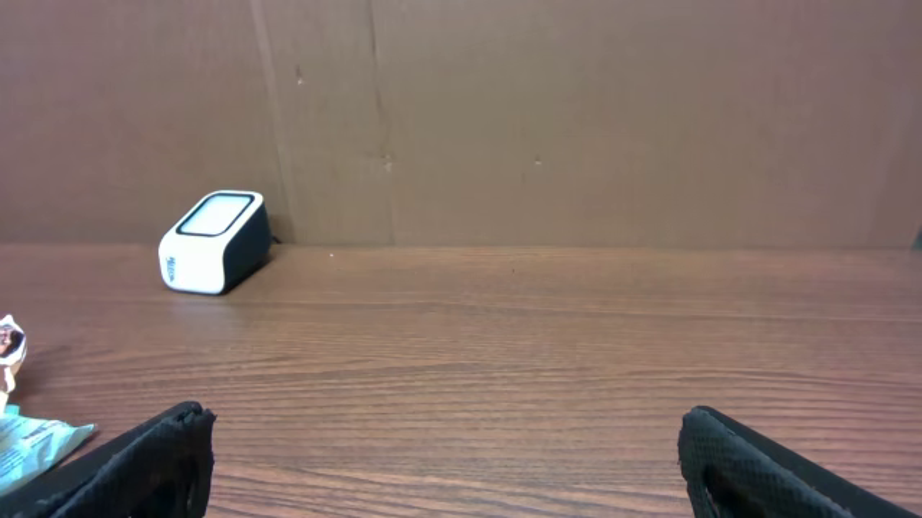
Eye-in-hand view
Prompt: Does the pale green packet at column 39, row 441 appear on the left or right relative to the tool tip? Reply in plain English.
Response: In this image, the pale green packet at column 39, row 441 sits on the gripper's left.

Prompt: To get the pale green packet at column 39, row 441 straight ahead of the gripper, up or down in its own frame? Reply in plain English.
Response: In gripper coordinates, the vertical direction toward the pale green packet at column 39, row 441 is down.

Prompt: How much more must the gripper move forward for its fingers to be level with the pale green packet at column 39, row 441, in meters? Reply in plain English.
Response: The pale green packet at column 39, row 441 lies ahead of the gripper tips, along the gripper axis, by 0.161 m.

